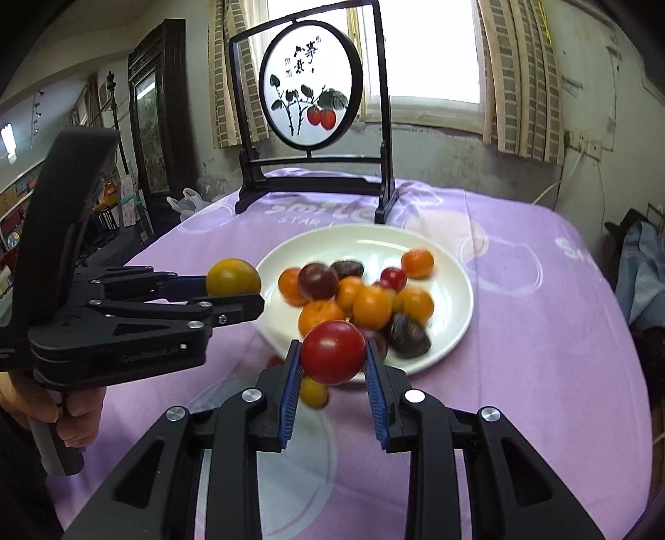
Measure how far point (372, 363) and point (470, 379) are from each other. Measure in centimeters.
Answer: approx 16.0 cm
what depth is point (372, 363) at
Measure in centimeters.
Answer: Point (372, 363) sits about 10.0 cm away.
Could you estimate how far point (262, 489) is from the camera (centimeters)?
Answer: The camera is 14.2 cm from point (262, 489).
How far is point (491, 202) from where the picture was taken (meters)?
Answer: Approximately 0.466 m.
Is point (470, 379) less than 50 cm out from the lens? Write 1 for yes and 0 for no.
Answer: 1
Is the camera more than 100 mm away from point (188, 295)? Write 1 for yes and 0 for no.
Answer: 1
